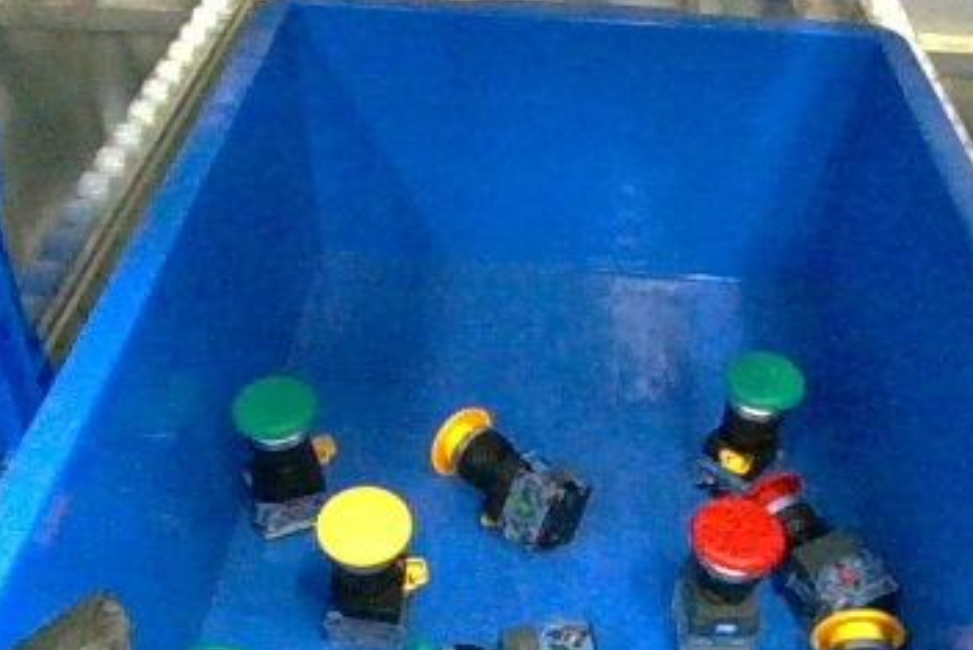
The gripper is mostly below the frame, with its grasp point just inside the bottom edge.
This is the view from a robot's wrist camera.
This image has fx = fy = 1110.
**Question:** Need the left-right offset of the yellow cap at pixel 360,524 wrt the fingertips. Use mm.
**Answer:** left 54 mm

**Question:** how far ahead along the gripper direction is the yellow cap at pixel 360,524
Use mm.
**Answer:** 287 mm

